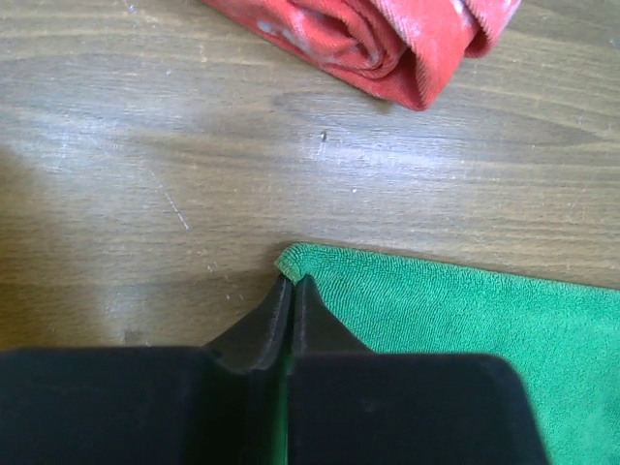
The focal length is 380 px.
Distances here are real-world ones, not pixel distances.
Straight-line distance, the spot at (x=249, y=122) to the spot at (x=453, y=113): 8.5 cm.
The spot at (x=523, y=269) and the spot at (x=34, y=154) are 20.7 cm apart.
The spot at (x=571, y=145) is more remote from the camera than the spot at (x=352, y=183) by 2.4 cm.
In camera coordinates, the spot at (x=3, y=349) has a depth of 13.1 cm.
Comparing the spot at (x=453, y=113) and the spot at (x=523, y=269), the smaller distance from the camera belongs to the spot at (x=453, y=113).
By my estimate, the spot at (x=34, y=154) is 12.3 cm from the camera.
